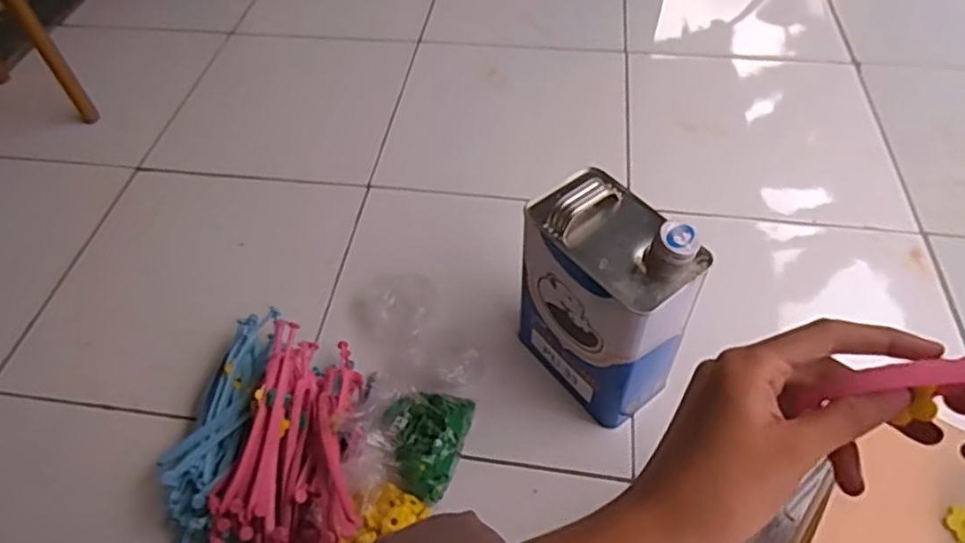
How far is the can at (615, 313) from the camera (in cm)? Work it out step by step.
Edge pixels: (602, 169), (603, 427)
Physical size ≈ 27.6 cm
Size in pixels = √((603 - 602)² + (427 - 169)²) = 258 px
Focal length ≈ 650 px
Depth = focal length × physical size / size in pixels = 650 × 27.6 / 258 = 69.5 cm
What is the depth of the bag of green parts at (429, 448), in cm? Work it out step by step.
Edge pixels: (427, 392), (428, 505)
Physical size ≈ 12.5 cm
Size in pixels = √((428 - 427)² + (505 - 392)²) = 113 px
Depth = focal length × physical size / size in pixels = 650 × 12.5 / 113 = 71.9 cm
